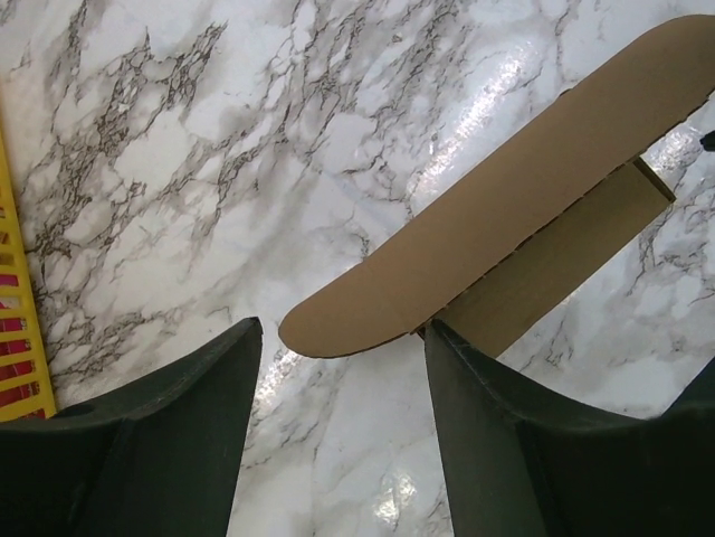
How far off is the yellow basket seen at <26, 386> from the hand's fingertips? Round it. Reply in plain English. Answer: Straight-line range from the fingertips to the yellow basket seen at <26, 386>: 25 centimetres.
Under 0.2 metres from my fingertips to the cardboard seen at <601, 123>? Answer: Yep.
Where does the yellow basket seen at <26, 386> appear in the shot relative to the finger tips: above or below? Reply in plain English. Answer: In the shot, the yellow basket seen at <26, 386> is below the finger tips.
